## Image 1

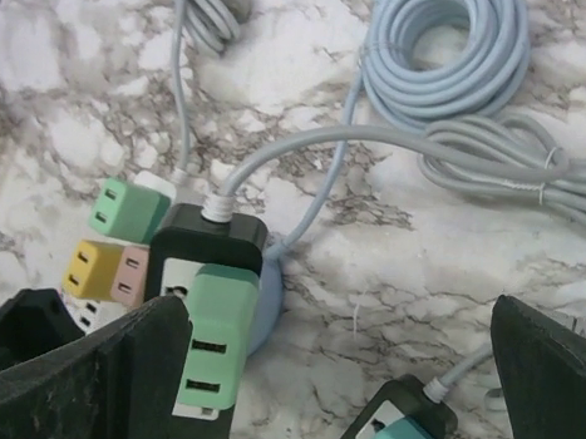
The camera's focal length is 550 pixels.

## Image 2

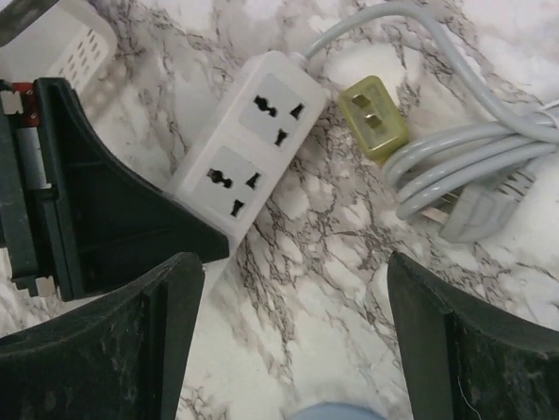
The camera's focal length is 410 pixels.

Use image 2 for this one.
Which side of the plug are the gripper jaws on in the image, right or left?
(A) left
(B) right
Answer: (A) left
